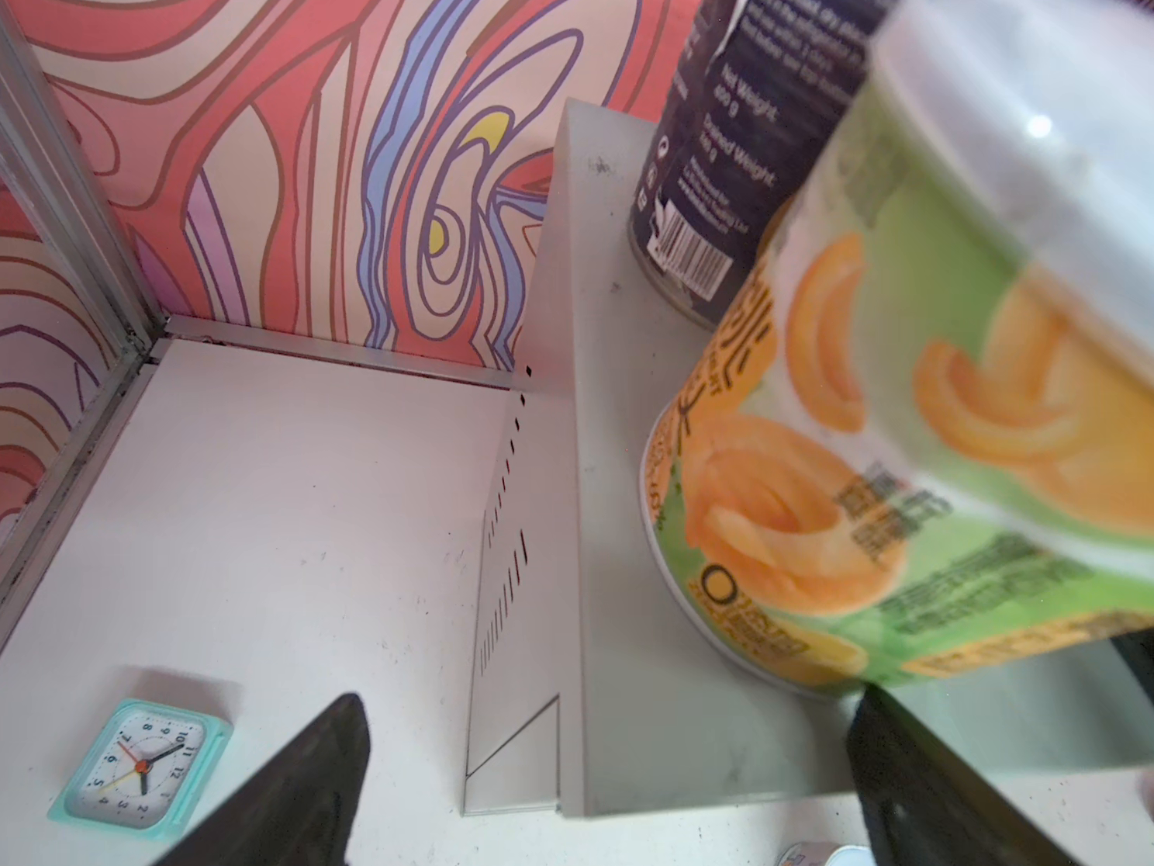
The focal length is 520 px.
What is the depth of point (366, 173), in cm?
41.7
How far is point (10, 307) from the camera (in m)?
0.386
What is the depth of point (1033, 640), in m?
0.062
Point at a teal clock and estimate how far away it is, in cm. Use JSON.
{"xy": [140, 777], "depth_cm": 30.2}
